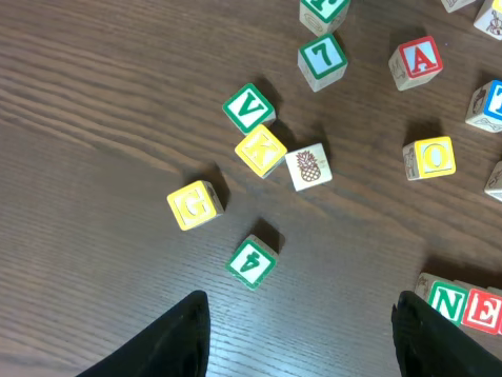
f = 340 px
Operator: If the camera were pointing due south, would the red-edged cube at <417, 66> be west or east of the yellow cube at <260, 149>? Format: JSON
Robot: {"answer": "west"}
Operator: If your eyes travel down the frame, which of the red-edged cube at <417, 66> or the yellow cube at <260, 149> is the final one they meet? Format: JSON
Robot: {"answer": "the yellow cube"}
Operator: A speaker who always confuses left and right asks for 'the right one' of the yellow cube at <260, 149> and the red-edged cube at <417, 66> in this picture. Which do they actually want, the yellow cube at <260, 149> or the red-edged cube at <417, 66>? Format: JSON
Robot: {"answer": "the yellow cube"}
